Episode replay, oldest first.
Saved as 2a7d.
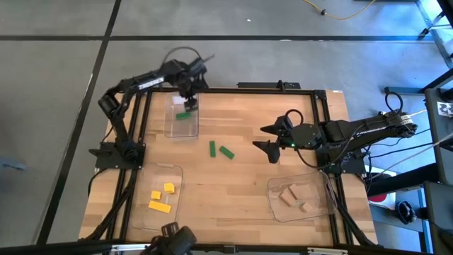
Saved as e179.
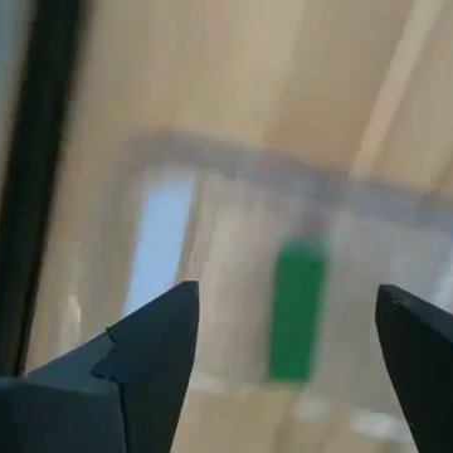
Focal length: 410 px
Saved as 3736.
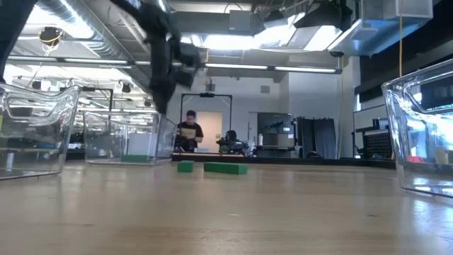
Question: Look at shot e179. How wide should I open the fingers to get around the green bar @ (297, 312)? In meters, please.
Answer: around 0.027 meters

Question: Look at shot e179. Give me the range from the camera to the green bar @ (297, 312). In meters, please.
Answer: around 0.230 meters

